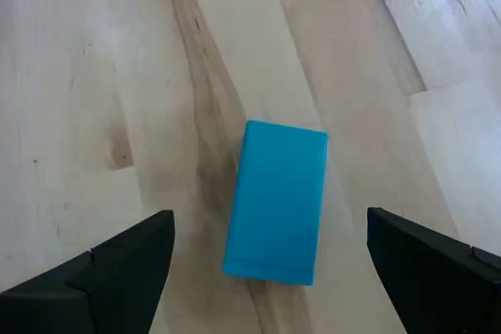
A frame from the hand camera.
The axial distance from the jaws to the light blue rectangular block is 22 millimetres.
